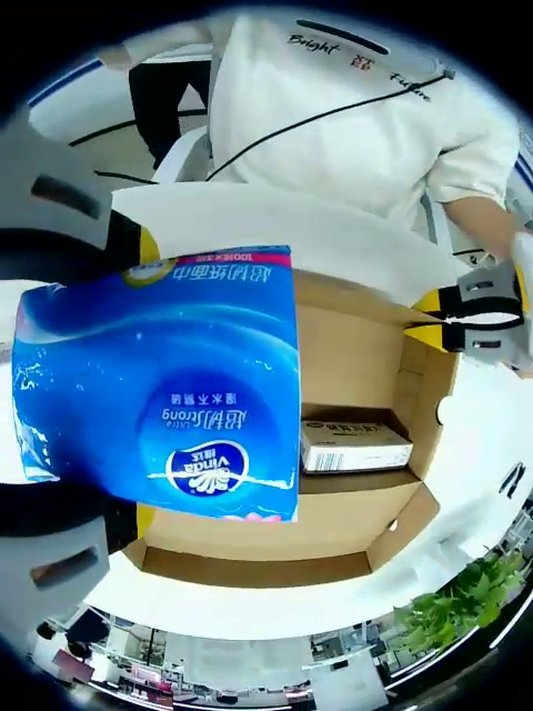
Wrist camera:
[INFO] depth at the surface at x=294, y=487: 2.6 in.
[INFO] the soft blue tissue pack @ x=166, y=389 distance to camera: 2.4 in.
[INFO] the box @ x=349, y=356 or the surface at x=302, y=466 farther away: The box @ x=349, y=356.
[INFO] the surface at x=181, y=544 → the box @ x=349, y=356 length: 11.4 in.
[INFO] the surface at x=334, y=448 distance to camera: 7.5 in.
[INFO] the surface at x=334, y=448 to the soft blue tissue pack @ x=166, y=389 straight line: 6.7 in.
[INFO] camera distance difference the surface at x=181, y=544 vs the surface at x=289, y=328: 5.6 in.
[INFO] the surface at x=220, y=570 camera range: 8.2 in.
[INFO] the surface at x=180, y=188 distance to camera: 7.8 in.
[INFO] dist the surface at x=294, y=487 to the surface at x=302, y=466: 5.8 in.
